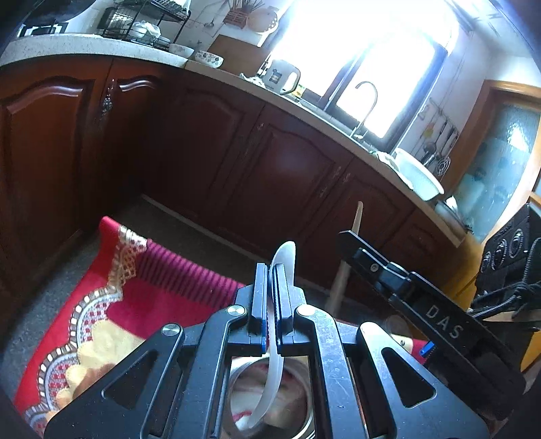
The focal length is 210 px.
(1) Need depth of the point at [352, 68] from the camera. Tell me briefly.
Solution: 102.4 cm or so.
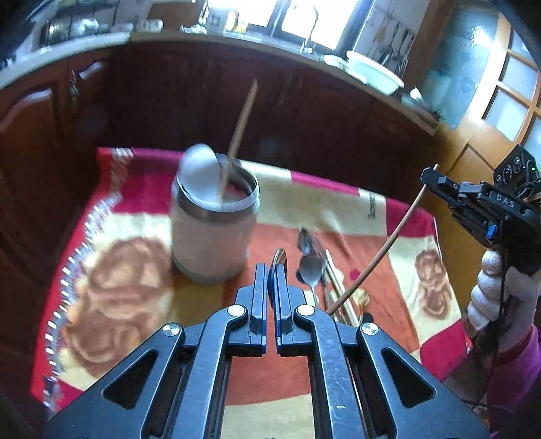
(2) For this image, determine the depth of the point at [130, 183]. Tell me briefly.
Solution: The depth is 30.1 cm.
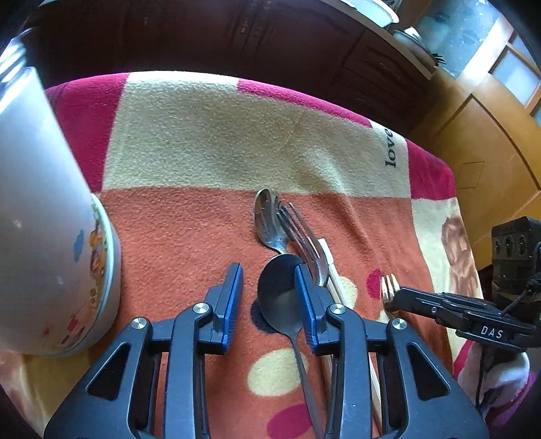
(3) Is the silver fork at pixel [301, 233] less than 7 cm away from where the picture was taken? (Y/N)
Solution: N
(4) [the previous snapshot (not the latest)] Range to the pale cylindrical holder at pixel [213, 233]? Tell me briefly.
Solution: It's 18.7 cm away.
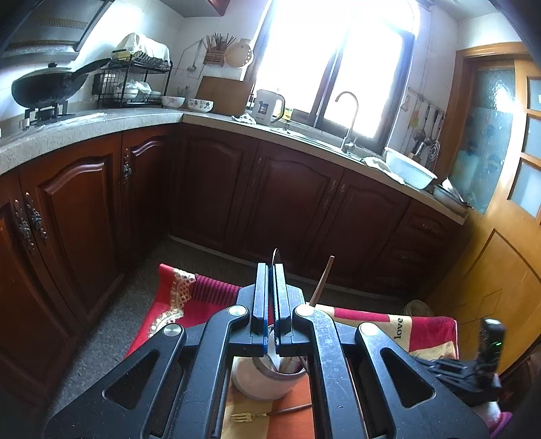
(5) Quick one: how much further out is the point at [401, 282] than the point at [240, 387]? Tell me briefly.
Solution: 88.2 cm behind.
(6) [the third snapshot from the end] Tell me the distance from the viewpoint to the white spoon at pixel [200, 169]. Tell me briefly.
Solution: Close to 19.1 cm.
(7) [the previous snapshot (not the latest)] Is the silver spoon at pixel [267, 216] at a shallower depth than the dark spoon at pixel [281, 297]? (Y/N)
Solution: N
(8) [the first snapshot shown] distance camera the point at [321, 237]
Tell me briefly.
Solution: Depth: 97.1 cm.
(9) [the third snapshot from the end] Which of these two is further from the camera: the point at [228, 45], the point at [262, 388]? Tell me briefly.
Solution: the point at [228, 45]
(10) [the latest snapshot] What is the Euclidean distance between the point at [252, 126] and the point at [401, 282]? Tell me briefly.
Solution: Looks like 129.1 cm.
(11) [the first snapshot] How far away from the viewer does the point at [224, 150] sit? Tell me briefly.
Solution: Roughly 82.6 cm from the viewpoint.
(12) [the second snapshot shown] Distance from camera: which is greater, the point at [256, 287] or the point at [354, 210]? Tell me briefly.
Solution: The point at [354, 210] is deeper.
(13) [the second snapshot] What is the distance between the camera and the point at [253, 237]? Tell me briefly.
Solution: Roughly 32.2 cm.
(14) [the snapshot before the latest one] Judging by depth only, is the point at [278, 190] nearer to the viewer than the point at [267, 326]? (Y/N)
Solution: N
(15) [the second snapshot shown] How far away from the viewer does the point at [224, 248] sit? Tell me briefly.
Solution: Maybe 20.7 cm.
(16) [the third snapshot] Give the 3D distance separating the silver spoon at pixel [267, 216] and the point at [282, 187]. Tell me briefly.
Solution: That's roughly 3.5 cm.
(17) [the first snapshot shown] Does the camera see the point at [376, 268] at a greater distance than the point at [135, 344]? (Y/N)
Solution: N
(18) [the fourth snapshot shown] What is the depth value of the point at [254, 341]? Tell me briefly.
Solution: The camera is 6.8 cm from the point at [254, 341].
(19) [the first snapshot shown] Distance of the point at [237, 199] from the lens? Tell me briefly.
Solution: It's about 93.5 cm away.
